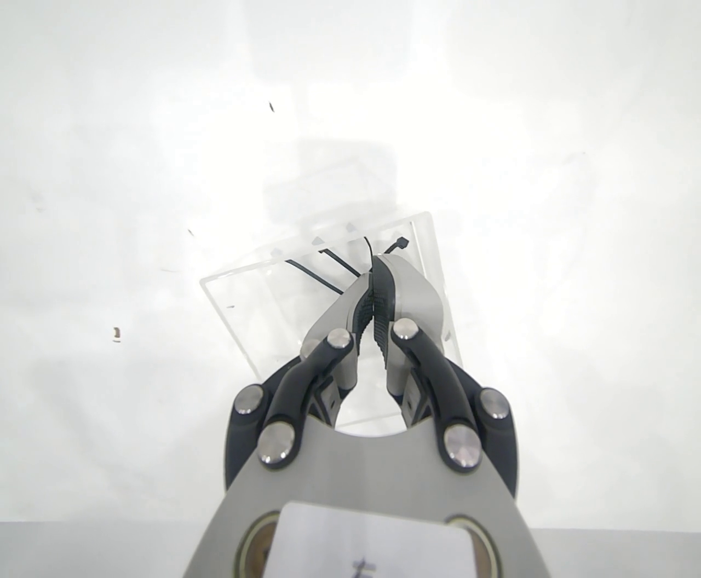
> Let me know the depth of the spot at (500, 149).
~4.5 in
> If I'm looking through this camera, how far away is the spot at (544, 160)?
~4.6 in
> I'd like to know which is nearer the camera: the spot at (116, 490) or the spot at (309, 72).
The spot at (309, 72)
